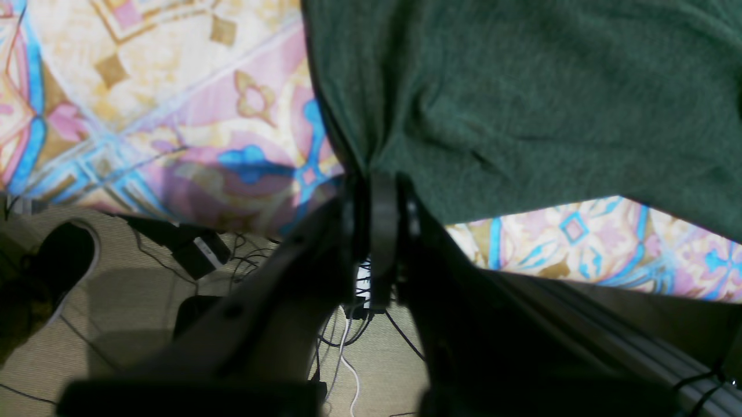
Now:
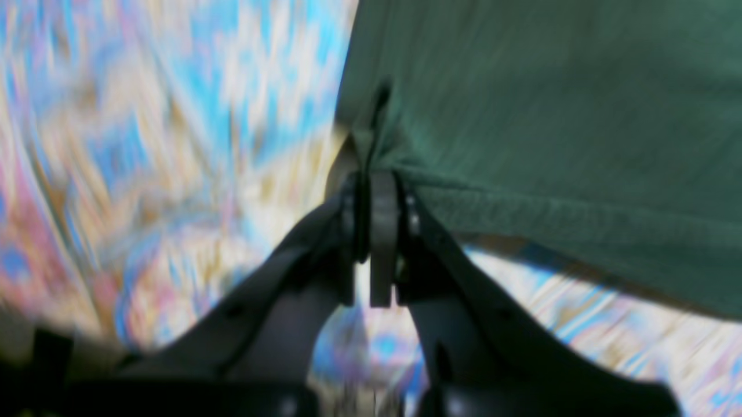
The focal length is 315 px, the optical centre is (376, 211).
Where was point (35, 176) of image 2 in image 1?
out of view
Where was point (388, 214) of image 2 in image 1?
moved
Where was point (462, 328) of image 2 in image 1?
on the gripper
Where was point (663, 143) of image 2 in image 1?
out of view
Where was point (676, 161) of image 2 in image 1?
out of view
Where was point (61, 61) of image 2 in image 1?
out of view
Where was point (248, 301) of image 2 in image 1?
on the gripper
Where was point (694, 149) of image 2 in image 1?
out of view
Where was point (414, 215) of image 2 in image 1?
on the gripper
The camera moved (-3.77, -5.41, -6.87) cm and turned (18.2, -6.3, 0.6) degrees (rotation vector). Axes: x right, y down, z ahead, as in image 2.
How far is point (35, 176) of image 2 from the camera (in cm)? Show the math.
Match in image 1: out of view, so can't triangulate
Depth by eye ≈ 16.5 cm
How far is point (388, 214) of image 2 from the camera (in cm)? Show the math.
Match in image 1: it moved, so can't triangulate
Depth by eye ≈ 9.4 cm
